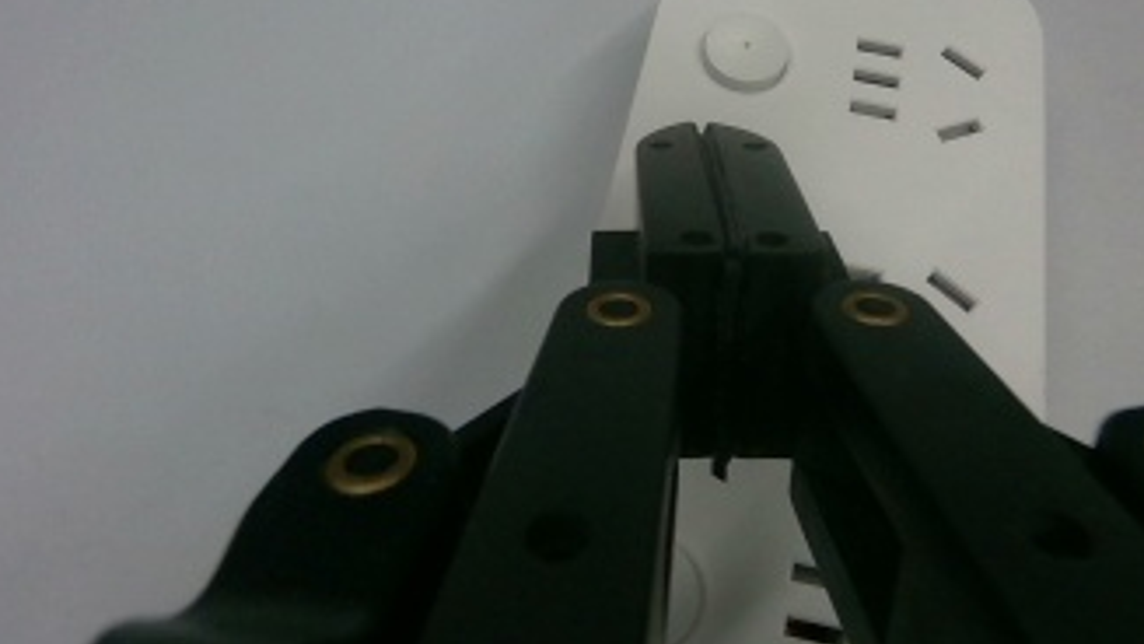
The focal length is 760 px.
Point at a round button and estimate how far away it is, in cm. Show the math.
Location: (746, 50)
Opposite edges: (704, 52), (788, 52)
Apparent span = 788 - 704 = 84 px
Actual span ≈ 1.5 cm
Distance from the camera = focal length × actual span / apparent span = 760 × 1.5 / 84 = 13.6 cm
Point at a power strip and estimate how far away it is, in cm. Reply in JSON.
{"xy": [851, 43], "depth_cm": 13.6}
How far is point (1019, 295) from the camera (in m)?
0.118
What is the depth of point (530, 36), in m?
0.172
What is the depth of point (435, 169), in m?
0.156
